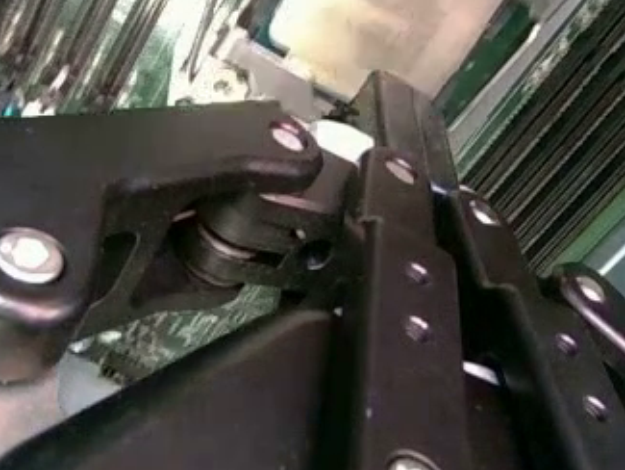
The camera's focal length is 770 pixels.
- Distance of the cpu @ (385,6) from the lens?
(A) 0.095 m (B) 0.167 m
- (B) 0.167 m
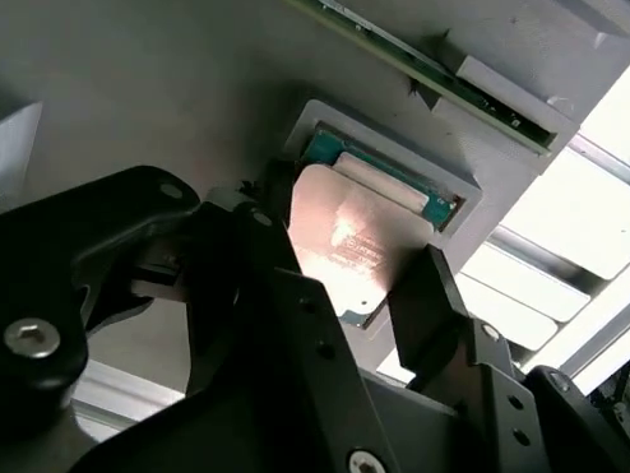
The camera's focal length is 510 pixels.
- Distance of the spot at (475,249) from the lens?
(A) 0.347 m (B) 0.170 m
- (B) 0.170 m
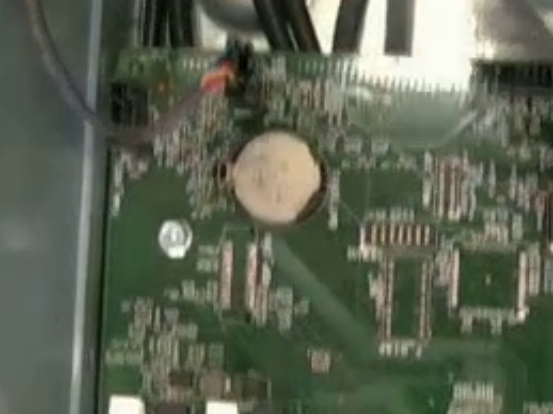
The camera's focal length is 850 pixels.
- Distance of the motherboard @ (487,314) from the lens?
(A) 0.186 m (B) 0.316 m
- (A) 0.186 m
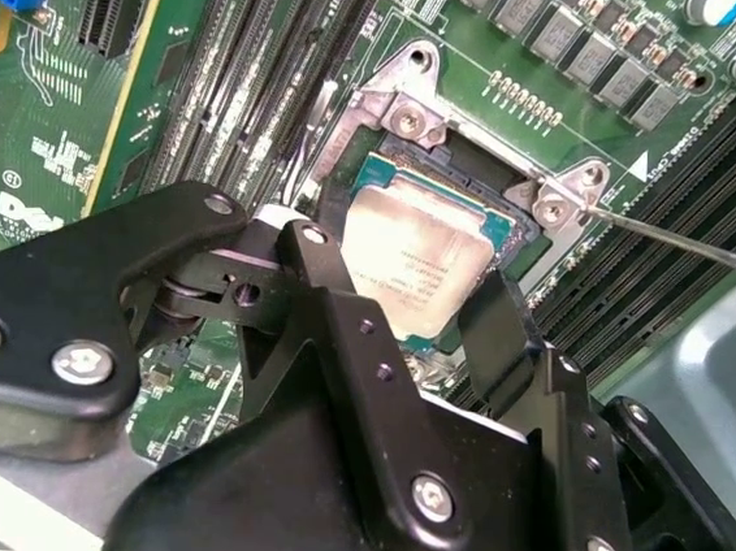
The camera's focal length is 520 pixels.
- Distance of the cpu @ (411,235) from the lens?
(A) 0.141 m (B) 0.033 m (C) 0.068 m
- (A) 0.141 m
